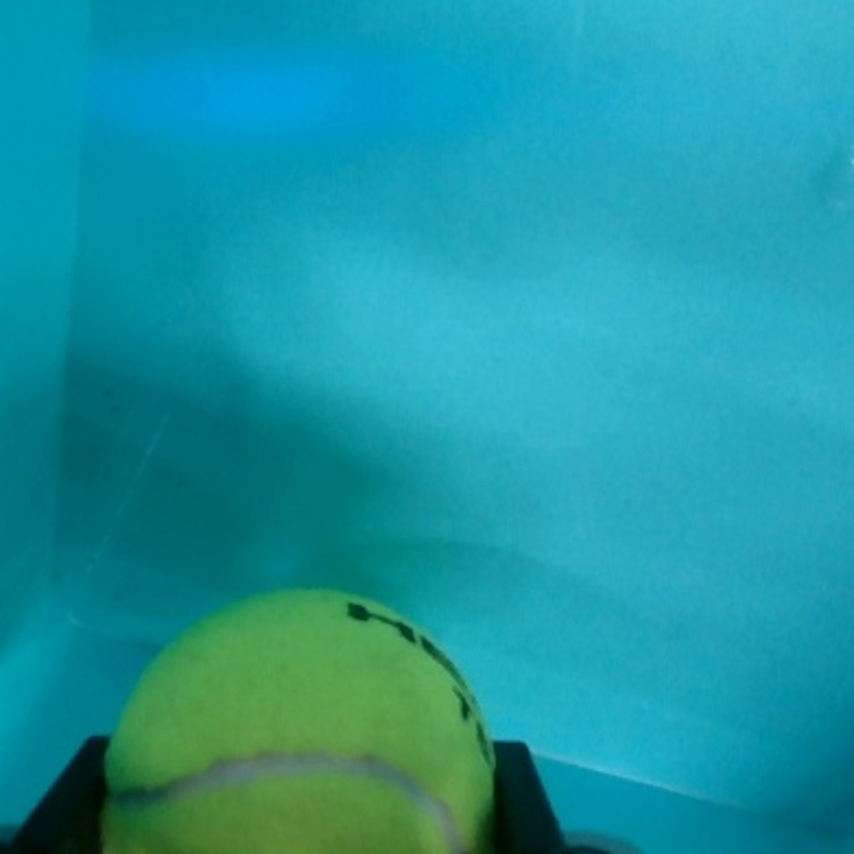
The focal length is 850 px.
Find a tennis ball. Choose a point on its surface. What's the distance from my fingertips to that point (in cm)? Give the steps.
Where the fingertips would meet: pixel (312, 778), depth ≈ 16.4 cm
Tennis ball: pixel (298, 822), depth ≈ 12.1 cm
Ahead = object depth - fingertip depth = 12.1 - 16.4 = -4.3 cm
Right of the fingertips ≈ 0.1 cm
Down from the fingertips ≈ -0.9 cm
Distance = √(ahead² + right² + down²) = √((-4.3)² + 0.1² + (-0.9)²) = 4.4 cm
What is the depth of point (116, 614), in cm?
19.2
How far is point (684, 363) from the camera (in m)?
0.14
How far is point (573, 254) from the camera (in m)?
0.13
